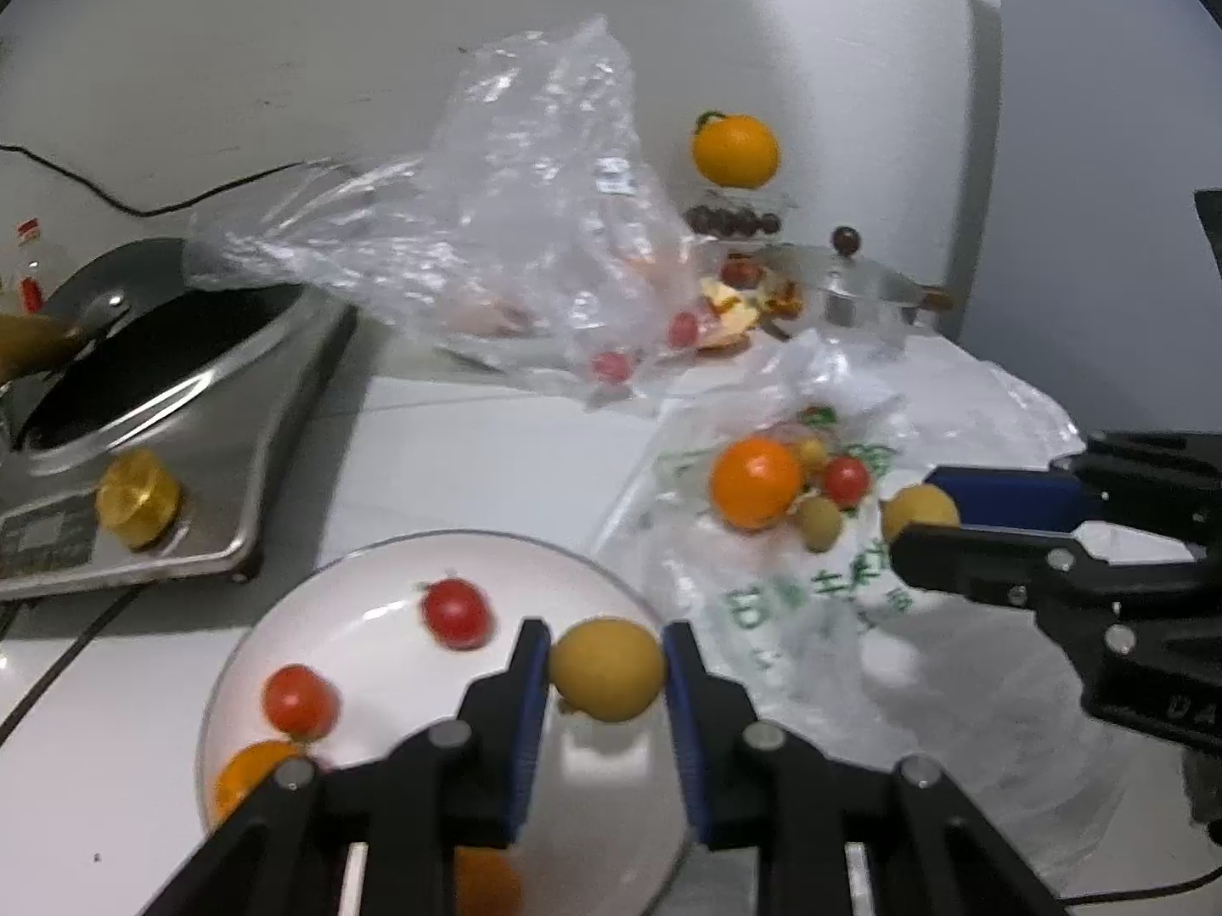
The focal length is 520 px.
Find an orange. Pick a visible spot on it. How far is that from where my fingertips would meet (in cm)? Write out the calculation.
Where the fingertips would meet: at (600, 643), depth ≈ 13.1 cm
Orange: at (758, 478), depth ≈ 23.1 cm
Ahead = object depth − fingertip depth = 23.1 − 13.1 = 10.0 cm
Right of the fingertips ≈ 7.2 cm
Down from the fingertips ≈ -4.8 cm
Straight-line distance = √(ahead² + right² + down²) = √(10.0² + 7.2² + (-4.8)²) = 13.2 cm
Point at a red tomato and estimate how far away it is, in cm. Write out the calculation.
Position in the image: (457, 612)
Edges: (443, 580), (470, 648)
Size in pixels = √((470 − 443)² + (648 − 580)²) = 73 px
Real size ≈ 2.8 cm
Distance = focal length × real size / size in pixels = 520 × 2.8 / 73 = 19.9 cm
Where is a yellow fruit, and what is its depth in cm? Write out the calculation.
Position in the image: (607, 670)
Edges: (554, 643), (659, 691)
Size in pixels = √((659 − 554)² + (691 − 643)²) = 115 px
Real size ≈ 2.5 cm
Distance = focal length × real size / size in pixels = 520 × 2.5 / 115 = 11.3 cm
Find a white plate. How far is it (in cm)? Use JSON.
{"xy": [603, 838], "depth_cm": 14.1}
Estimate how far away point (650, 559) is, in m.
0.225
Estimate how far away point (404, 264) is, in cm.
32.9
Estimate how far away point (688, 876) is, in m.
0.134
